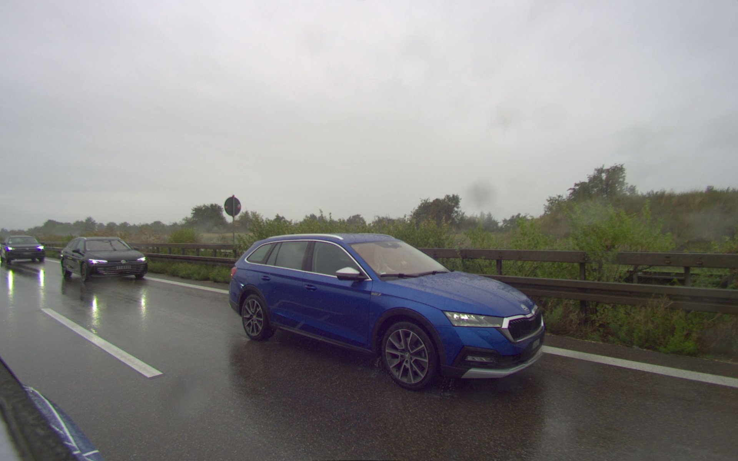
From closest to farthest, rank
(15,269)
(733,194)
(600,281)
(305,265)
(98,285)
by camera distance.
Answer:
(305,265) < (600,281) < (98,285) < (15,269) < (733,194)

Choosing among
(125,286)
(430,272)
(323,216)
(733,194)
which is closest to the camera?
(430,272)

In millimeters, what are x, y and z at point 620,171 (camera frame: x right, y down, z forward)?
(42506, -9332, 63269)

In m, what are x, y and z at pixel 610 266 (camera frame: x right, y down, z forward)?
(3.82, 0.56, 5.92)

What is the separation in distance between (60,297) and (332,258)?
9293mm

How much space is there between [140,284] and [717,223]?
108 feet

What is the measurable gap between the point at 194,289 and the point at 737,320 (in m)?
11.5

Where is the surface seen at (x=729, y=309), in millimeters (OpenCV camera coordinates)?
(4487, 958, 4696)

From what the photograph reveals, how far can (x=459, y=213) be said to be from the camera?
78.4 meters

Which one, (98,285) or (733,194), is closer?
(98,285)

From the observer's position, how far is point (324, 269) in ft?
14.3

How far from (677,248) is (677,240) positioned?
0.11 metres

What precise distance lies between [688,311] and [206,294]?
9781 millimetres

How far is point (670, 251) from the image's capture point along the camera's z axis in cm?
544

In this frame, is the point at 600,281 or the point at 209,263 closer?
the point at 600,281

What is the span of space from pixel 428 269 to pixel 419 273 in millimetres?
697

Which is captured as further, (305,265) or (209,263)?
(209,263)

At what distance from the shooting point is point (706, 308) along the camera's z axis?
485cm

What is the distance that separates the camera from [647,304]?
5231 mm

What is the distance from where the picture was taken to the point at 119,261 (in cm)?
1325

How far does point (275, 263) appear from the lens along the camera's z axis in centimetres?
599

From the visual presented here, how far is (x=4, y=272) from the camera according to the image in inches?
702

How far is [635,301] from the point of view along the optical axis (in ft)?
17.4
